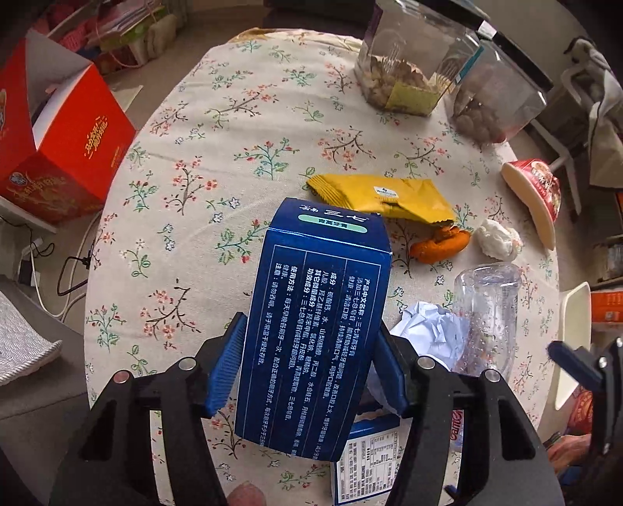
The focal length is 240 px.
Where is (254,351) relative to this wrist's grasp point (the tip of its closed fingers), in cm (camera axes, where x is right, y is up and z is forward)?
(-2.2, -0.5, -3.6)

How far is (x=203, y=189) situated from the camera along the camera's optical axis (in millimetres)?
188

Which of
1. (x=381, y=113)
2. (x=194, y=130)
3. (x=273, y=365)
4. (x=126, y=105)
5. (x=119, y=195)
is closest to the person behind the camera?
(x=273, y=365)

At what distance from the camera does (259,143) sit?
0.20 metres

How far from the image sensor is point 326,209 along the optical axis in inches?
4.73

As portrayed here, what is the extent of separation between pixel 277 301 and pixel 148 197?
17.6cm

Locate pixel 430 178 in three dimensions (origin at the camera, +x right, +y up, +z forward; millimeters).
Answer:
(127, 81, 215)

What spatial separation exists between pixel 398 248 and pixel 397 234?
0.041 ft

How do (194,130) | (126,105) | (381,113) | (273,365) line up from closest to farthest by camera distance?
(273,365)
(194,130)
(381,113)
(126,105)

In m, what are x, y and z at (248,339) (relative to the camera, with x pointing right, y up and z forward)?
(-0.024, -0.034, 0.095)

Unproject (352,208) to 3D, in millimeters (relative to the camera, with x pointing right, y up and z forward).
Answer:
(34, 37, 174)

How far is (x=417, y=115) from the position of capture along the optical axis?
0.23 m

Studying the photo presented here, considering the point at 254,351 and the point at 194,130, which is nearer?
the point at 254,351

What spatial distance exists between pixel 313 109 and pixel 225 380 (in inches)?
9.69

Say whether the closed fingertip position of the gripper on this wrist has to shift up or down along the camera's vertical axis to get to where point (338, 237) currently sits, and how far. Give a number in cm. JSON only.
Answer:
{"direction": "up", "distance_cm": 4.3}

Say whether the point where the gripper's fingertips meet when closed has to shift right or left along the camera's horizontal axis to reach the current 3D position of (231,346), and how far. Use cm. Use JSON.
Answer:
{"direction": "left", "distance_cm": 3.0}

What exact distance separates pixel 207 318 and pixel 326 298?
0.12m

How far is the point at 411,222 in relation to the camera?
0.660 feet

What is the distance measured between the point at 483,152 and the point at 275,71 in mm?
289

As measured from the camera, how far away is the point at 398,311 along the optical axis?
184mm

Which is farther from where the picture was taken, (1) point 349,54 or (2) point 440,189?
(1) point 349,54

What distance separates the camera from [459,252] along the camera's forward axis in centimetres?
20.1

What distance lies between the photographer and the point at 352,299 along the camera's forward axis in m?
0.09

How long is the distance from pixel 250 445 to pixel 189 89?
379 millimetres

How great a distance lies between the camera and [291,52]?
0.23 m

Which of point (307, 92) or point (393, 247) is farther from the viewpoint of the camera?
point (307, 92)

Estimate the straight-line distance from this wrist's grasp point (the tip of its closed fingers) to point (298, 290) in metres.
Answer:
0.04
